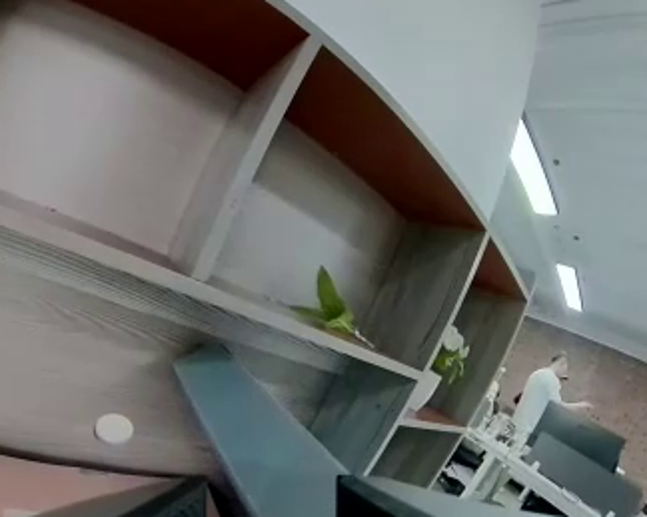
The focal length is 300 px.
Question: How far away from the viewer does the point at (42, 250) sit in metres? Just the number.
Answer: 0.209

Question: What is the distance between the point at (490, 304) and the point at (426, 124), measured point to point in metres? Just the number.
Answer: 0.355

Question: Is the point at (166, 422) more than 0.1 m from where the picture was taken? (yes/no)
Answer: Yes.

